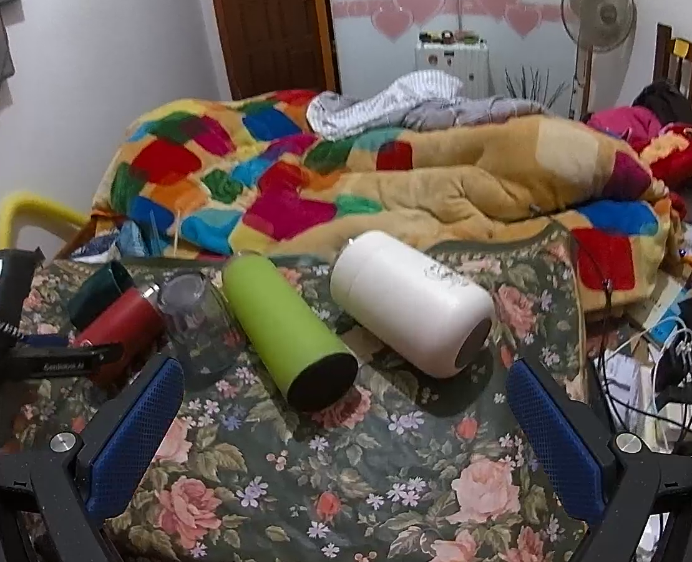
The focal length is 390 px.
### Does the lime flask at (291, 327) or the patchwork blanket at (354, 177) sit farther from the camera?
patchwork blanket

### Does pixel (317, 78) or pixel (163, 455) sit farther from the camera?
pixel (317, 78)

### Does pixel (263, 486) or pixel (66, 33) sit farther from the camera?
pixel (66, 33)

